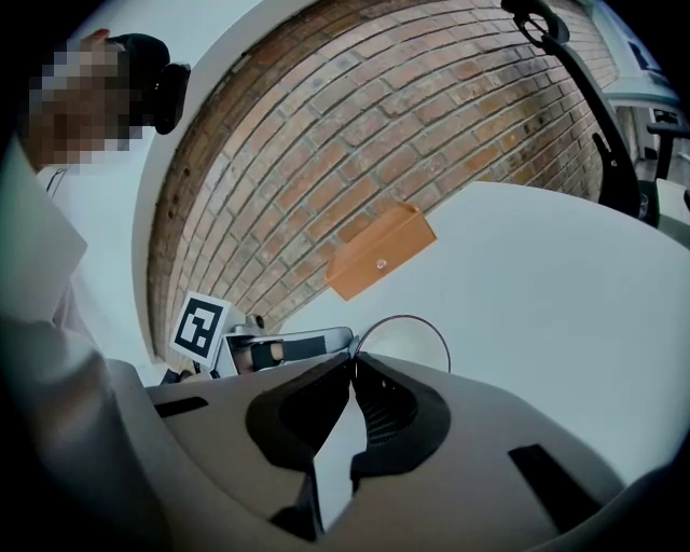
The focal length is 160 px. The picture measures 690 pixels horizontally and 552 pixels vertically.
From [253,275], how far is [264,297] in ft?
0.305

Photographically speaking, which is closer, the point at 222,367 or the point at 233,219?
the point at 222,367

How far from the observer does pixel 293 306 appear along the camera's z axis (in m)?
0.578

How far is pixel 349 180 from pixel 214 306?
0.383 metres

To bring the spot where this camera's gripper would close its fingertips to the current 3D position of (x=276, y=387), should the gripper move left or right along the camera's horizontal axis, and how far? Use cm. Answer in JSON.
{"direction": "left", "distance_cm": 2.6}

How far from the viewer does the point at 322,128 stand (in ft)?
1.021

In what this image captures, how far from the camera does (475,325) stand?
146mm

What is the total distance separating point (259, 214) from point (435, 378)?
514 mm

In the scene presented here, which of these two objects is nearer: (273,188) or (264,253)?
(273,188)

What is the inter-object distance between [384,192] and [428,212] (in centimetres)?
13.2

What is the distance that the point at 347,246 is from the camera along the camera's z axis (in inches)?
17.05

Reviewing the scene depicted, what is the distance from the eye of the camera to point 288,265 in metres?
0.495

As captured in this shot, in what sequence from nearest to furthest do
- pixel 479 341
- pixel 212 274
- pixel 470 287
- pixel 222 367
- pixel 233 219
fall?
pixel 222 367, pixel 479 341, pixel 470 287, pixel 233 219, pixel 212 274

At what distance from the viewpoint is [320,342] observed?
151mm

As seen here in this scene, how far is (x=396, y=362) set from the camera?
0.094 metres

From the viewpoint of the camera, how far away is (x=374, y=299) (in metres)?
0.312

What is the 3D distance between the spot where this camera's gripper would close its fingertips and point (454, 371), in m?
0.119

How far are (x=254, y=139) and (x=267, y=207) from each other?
19.0 centimetres

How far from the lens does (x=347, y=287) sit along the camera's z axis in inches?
14.04

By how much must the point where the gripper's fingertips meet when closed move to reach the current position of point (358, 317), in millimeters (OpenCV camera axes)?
(21, 29, 201)

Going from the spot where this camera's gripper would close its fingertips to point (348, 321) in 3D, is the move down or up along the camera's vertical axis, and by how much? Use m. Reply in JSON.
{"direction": "down", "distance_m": 0.041}

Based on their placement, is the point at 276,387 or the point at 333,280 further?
the point at 333,280

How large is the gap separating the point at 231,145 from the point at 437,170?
0.556 meters

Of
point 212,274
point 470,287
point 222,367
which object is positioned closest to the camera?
point 222,367

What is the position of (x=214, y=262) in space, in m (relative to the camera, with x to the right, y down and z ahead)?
(-0.504, -0.045, 0.497)

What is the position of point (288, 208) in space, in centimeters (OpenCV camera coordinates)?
(-17.0, -18.0, 41.0)

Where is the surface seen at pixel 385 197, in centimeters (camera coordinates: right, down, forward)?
(8.8, -19.7, 39.1)
